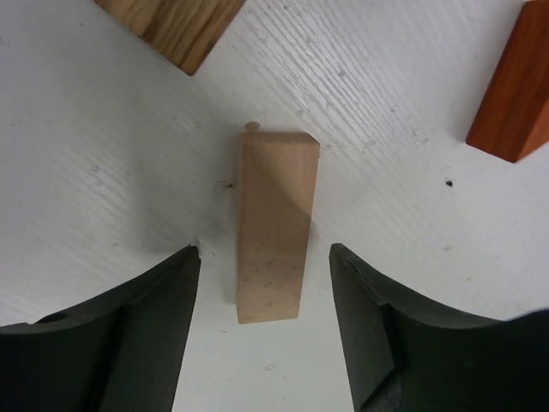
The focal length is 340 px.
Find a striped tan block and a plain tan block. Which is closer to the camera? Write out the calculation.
Striped tan block: at (172, 27), depth ≈ 8.6 cm
Plain tan block: at (276, 223), depth ≈ 13.7 cm
Compare the depths: 8.6 < 13.7
Closer: striped tan block
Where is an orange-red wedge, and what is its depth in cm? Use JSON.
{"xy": [515, 94], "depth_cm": 13.2}
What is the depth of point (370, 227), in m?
0.168
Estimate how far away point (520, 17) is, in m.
0.132
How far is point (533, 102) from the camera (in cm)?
12.5
